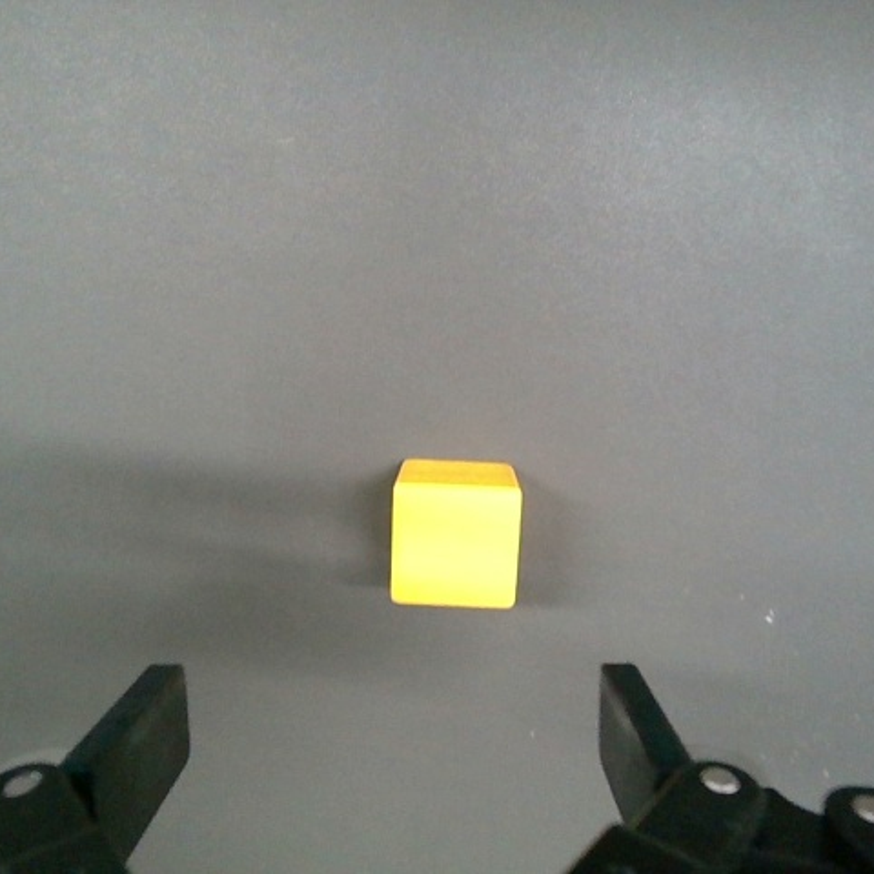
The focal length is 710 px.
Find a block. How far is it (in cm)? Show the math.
Position in the image: (456, 534)
Edges: (452, 608), (459, 460)
Size in pixels = √((459 − 452)² + (608 − 460)²) = 148 px
True size ≈ 6.4 cm
Distance = focal length × true size / size in pixels = 710 × 6.4 / 148 = 30.7 cm
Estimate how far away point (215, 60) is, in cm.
29.8
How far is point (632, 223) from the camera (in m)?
0.305
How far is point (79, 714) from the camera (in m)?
0.350
